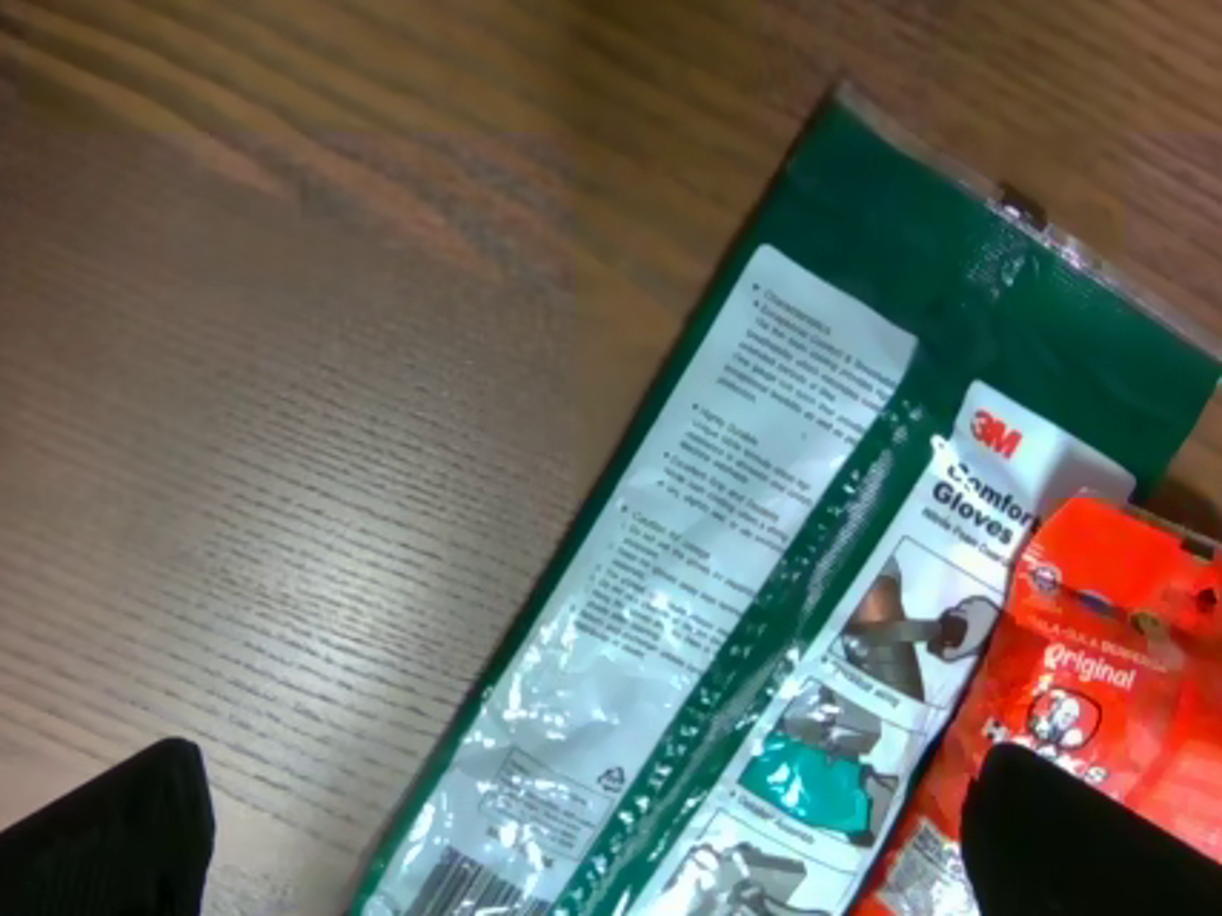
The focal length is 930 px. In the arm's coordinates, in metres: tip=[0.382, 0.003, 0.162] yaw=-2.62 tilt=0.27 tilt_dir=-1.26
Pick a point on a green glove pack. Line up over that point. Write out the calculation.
Green glove pack: at (805, 522)
Going straight down, the gripper lands at: (543, 468)
Gap right in the image ≈ 0.071 m
Gap up in the image ≈ -0.012 m
Image right, in the arm's axes = (cos(yaw), sin(yaw)) = (cos(-2.62), sin(-2.62)) = (-0.867, -0.498)
Image up, in the arm's axes = (-sin(yaw), cos(yaw)) = (0.498, -0.867)
Move = gap right * image right + gap up * image up = 0.071 * (-0.867, -0.498) + (-0.012) * (0.498, -0.867) = (-0.068, -0.025) m
Goal = tip + move = (0.382, 0.003) + (-0.068, -0.025) = (0.314, -0.022) m
Distance to move = sqrt((-0.068)^2 + (-0.025)^2) = 0.072 m
Lined up to begin with (within 0.02 m)? 0.072 >= 0.02, so no
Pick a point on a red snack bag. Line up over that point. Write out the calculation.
Red snack bag: at (1163, 679)
Going straight down, the gripper lands at: (543, 468)
Gap right in the image ≈ 0.167 m
Gap up in the image ≈ -0.051 m
Image right, in the arm's axes = (cos(yaw), sin(yaw)) = (cos(-2.62), sin(-2.62)) = (-0.867, -0.498)
Image up, in the arm's axes = (-sin(yaw), cos(yaw)) = (0.498, -0.867)
Move = gap right * image right + gap up * image up = 0.167 * (-0.867, -0.498) + (-0.051) * (0.498, -0.867) = (-0.170, -0.039) m
Goal = tip + move = (0.382, 0.003) + (-0.170, -0.039) = (0.212, -0.036) m
Distance to move = sqrt((-0.170)^2 + (-0.039)^2) = 0.174 m
Lined up to begin with (within 0.02 m)? 0.174 >= 0.02, so no
